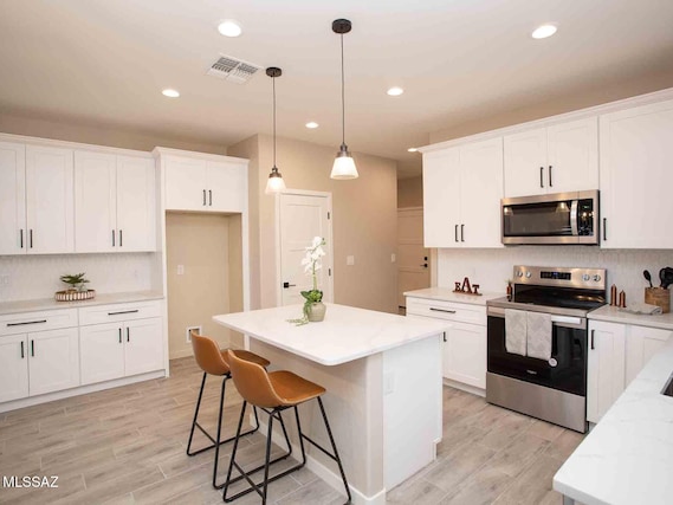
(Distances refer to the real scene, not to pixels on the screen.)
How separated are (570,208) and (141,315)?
13.8 ft

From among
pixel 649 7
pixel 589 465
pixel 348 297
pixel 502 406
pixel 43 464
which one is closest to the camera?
pixel 589 465

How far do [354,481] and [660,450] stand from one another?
60.6 inches

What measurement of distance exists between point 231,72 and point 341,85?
0.89 m

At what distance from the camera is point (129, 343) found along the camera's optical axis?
3.98m

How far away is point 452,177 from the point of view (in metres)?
3.91

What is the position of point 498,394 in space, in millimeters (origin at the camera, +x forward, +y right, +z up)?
(3333, 1405, -1231)

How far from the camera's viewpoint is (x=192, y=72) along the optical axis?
115 inches

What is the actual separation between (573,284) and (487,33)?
86.8 inches

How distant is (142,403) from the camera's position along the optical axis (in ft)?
11.6

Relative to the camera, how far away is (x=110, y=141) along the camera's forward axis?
4.36 metres

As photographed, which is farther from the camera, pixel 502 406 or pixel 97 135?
pixel 97 135

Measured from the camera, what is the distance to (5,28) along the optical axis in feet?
7.49

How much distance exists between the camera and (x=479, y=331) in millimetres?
3471

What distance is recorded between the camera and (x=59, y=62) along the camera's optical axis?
2710 mm

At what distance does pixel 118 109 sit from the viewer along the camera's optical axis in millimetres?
3683

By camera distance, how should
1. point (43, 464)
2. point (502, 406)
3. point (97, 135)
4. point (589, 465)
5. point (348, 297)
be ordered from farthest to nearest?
point (348, 297) > point (97, 135) > point (502, 406) > point (43, 464) > point (589, 465)

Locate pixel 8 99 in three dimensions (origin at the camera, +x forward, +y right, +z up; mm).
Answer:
(3382, -2911, 1356)

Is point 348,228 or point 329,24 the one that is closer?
point 329,24

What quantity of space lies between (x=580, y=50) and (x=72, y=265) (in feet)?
16.5

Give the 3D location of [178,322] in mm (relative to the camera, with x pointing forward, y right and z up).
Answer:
(4883, -2026, -892)

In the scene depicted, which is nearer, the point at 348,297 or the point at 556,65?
the point at 556,65

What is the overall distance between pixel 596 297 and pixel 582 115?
58.6 inches
